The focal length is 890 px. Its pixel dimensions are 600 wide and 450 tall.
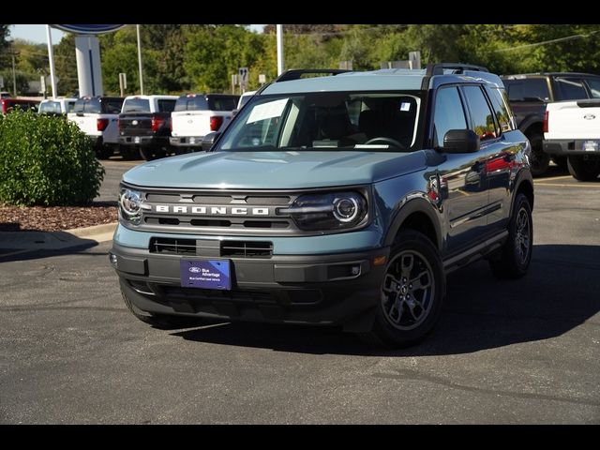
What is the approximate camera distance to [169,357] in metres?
5.80

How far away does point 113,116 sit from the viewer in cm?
2795

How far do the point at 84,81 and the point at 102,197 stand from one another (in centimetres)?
2118

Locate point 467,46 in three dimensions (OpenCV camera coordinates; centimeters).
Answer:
(1017, -1085, 5412)

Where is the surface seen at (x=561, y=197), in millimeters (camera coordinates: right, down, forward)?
(4265, -452, 14547)

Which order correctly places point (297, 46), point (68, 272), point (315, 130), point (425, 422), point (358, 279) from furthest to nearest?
point (297, 46), point (68, 272), point (315, 130), point (358, 279), point (425, 422)

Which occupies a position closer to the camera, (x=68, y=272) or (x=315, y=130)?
(x=315, y=130)

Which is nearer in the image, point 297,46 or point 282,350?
point 282,350

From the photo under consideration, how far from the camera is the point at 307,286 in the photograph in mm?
5340

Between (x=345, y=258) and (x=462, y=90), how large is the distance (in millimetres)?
2670

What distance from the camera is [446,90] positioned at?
23.1 ft

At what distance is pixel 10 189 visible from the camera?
12781mm

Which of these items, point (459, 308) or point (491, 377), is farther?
point (459, 308)

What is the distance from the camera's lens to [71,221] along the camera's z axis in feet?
38.6

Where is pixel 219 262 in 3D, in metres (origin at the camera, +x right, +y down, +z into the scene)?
(-0.49, 0.23, 5.43)

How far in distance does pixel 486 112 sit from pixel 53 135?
23.3 ft

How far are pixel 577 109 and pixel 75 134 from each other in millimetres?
9066

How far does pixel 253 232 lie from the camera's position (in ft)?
17.8

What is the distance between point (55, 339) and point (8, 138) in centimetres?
710

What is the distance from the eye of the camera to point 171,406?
15.8 feet

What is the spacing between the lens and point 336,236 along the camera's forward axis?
537 cm

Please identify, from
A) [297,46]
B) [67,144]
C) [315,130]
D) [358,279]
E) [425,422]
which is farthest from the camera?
[297,46]

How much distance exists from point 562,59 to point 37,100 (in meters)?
29.1
